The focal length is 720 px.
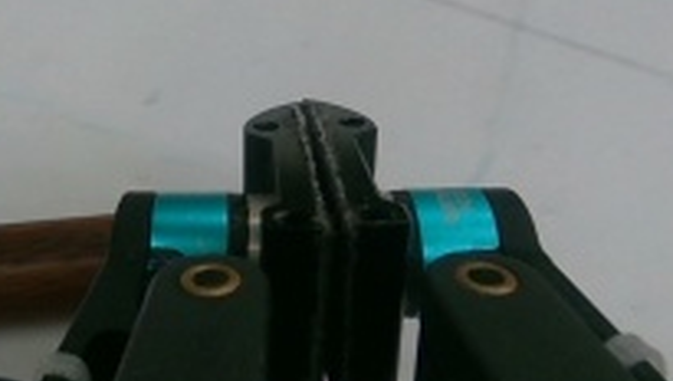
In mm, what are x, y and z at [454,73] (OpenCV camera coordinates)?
(27, -28, 174)

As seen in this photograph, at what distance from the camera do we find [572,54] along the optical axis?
0.185 metres

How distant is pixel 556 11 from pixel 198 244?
0.147 meters

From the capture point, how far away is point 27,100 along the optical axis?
0.484ft

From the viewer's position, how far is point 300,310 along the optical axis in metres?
0.074

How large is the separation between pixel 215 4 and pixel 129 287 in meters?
0.115

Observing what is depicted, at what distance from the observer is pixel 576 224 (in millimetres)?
159

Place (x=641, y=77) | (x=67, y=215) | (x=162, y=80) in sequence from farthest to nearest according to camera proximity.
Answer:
(x=641, y=77)
(x=162, y=80)
(x=67, y=215)

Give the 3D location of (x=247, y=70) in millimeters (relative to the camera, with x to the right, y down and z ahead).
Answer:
(-21, -28, 163)

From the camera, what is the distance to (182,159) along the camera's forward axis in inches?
5.81

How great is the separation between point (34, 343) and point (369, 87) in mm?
92

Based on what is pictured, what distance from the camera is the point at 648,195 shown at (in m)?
0.166

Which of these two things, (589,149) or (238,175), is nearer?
(238,175)

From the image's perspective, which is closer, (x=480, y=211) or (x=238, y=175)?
(x=480, y=211)

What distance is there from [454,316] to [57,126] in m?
0.109

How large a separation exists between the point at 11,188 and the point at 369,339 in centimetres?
9.3

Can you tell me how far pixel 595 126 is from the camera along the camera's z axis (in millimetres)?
174

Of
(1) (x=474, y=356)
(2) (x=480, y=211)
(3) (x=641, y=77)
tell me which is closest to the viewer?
(1) (x=474, y=356)

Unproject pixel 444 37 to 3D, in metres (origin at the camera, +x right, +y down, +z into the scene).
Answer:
(0.026, -0.038, 0.180)

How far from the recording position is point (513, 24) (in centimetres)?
18.7

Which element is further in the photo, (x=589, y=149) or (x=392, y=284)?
(x=589, y=149)

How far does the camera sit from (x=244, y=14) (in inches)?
6.76
